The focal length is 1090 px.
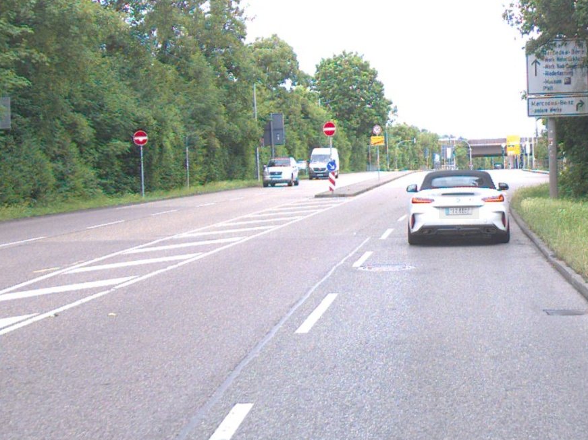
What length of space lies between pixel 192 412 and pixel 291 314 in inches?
172

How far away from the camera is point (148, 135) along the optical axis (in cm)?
4786

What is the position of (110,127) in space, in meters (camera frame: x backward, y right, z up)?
(-47.05, -7.61, 3.74)

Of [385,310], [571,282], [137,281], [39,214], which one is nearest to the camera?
[385,310]

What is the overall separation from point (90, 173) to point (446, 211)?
26.5m

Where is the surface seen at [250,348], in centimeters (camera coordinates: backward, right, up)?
(-917, -35, -100)

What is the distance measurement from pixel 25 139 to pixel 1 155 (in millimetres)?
1634

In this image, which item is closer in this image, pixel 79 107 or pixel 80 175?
pixel 80 175

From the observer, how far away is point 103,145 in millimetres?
47075

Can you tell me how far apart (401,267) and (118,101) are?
3655 centimetres

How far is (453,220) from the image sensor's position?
731 inches

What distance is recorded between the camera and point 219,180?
67162 mm

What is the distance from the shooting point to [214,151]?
6453 centimetres

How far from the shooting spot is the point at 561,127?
37.0 m

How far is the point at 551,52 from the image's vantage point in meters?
31.9

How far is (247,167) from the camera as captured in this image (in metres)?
75.1

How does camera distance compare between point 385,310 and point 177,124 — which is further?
point 177,124

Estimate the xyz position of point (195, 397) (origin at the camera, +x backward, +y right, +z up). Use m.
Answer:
(-7.36, -0.63, -1.10)

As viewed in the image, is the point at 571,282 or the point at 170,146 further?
the point at 170,146

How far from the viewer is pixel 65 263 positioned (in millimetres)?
18410

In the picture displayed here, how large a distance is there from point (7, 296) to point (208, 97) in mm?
53941

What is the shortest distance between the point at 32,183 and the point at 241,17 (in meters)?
32.1

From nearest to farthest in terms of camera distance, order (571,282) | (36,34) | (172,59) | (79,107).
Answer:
(571,282) < (36,34) < (79,107) < (172,59)
